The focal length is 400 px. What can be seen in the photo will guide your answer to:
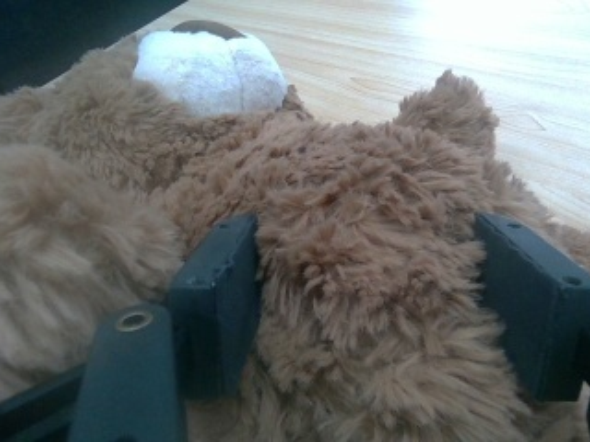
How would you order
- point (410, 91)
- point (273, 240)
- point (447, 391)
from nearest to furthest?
point (447, 391) < point (273, 240) < point (410, 91)

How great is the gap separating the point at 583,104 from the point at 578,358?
0.837ft

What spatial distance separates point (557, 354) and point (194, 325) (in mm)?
65

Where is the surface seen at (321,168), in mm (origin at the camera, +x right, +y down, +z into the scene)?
(8, -15, 111)

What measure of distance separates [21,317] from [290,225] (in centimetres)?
5.9

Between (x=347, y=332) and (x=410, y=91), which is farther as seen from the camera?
(x=410, y=91)

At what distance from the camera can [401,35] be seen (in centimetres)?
36.5

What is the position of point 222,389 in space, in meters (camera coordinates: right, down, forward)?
(-0.013, 0.031, 0.075)

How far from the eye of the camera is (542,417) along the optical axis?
7.5cm

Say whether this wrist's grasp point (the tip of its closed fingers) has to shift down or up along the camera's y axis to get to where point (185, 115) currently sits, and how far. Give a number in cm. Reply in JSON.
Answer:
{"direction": "up", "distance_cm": 4.9}

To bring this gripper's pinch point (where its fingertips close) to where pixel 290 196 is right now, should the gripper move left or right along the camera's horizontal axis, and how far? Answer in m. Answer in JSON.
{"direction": "left", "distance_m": 0.020}

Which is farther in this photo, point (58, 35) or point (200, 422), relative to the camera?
point (58, 35)

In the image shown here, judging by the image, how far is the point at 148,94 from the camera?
0.167 meters

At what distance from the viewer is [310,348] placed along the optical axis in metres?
0.085

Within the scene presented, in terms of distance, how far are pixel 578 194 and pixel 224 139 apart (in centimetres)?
19.2

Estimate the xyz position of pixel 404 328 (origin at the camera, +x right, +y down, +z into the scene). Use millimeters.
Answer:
(23, 22, 82)

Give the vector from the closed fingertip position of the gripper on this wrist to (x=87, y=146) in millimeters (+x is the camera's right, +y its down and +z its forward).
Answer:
(-100, -36, 54)

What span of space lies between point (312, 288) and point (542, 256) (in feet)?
0.155

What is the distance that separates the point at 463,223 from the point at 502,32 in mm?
315

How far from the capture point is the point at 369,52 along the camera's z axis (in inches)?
14.07

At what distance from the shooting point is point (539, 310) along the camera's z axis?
0.070 m

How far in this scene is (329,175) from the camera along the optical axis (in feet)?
0.355

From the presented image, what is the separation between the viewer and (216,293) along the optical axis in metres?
0.072

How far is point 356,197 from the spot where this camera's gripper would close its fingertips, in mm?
17

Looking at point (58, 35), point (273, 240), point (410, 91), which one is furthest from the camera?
point (58, 35)

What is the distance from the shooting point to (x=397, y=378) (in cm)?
7.8
